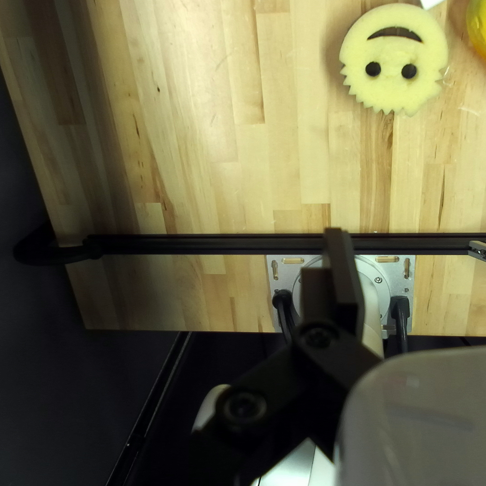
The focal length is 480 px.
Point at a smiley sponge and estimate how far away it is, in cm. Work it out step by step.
Location: (393, 54)
Opposite edges: (341, 46), (441, 69)
Apparent span = √((441 - 341)² + (69 - 46)²) = 103 px
Actual span ≈ 9.7 cm
Distance from the camera = focal length × actual span / apparent span = 480 × 9.7 / 103 = 45.2 cm
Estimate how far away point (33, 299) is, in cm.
63.7
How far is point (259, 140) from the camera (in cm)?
54.8
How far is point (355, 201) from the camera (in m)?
0.570
